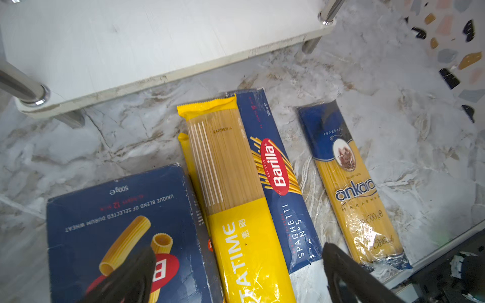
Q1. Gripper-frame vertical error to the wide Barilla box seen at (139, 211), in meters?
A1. down 0.043

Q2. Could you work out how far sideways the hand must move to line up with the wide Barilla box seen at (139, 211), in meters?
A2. left 0.107

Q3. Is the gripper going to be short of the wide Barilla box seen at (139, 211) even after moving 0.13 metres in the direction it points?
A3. no

